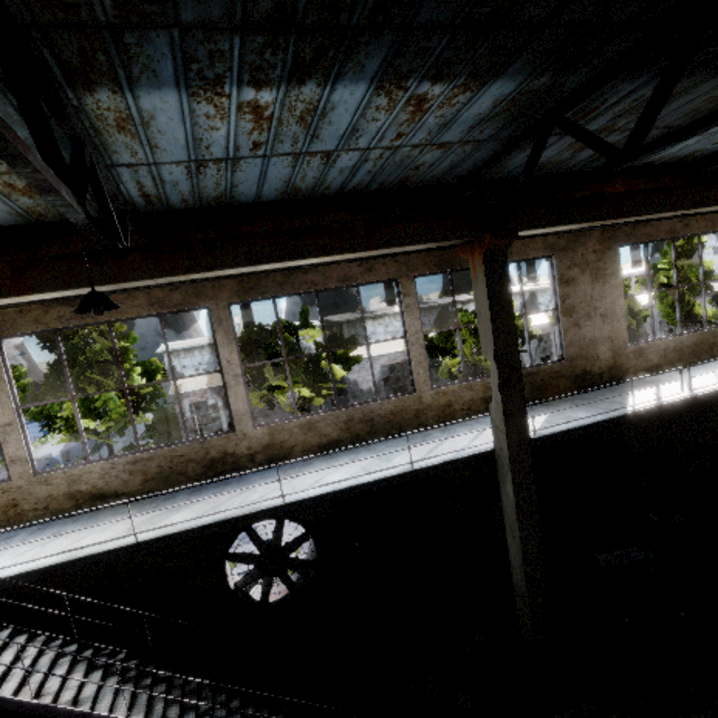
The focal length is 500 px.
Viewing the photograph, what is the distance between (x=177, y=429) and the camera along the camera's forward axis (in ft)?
112

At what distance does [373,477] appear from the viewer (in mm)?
8594

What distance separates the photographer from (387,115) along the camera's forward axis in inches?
291

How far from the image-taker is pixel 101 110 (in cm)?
597

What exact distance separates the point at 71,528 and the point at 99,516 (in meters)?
0.53

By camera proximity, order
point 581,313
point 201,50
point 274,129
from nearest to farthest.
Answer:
point 201,50
point 274,129
point 581,313

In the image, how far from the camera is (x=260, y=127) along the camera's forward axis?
7.09 metres

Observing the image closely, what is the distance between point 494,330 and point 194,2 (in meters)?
5.93

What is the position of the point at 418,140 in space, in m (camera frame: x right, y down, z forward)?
(1.01, -3.60, 8.55)

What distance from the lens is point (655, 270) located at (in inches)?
1417

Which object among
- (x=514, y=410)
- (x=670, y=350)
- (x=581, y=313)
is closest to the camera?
(x=514, y=410)

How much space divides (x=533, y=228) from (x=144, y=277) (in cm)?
620

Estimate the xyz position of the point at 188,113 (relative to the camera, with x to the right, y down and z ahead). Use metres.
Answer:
(-2.08, -2.97, 6.38)

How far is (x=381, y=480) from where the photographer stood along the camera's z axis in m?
8.47

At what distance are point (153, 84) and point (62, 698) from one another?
7.06m

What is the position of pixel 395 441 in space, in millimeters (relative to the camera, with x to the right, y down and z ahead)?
(828, 1881, 10897)

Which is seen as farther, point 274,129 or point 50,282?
point 274,129

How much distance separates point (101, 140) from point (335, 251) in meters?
3.31

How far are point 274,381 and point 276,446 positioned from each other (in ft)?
46.0

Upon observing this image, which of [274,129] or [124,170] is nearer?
[274,129]

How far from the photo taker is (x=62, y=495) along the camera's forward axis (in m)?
9.39

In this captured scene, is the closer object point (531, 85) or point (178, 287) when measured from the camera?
point (531, 85)

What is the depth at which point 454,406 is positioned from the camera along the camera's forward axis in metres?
11.6
